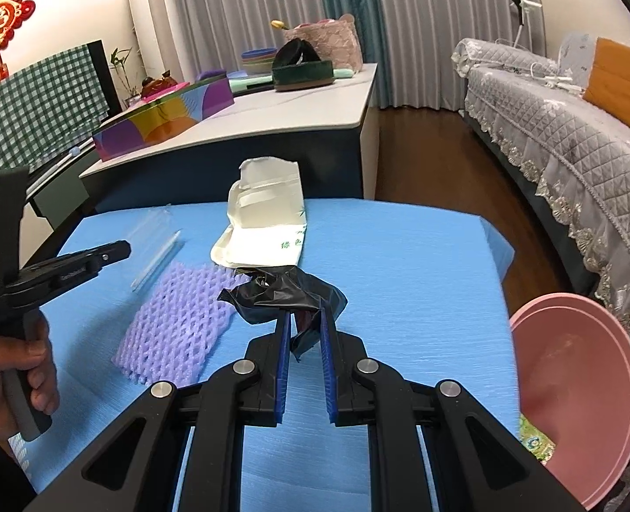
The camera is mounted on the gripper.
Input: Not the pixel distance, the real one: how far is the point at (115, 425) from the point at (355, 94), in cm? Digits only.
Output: 47.3
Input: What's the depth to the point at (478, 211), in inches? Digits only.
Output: 30.3
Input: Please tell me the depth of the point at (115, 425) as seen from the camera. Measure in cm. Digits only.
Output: 4.4
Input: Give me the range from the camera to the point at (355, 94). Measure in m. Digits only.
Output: 0.384
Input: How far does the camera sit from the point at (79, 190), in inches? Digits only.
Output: 38.7
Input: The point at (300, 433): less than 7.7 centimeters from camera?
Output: No.
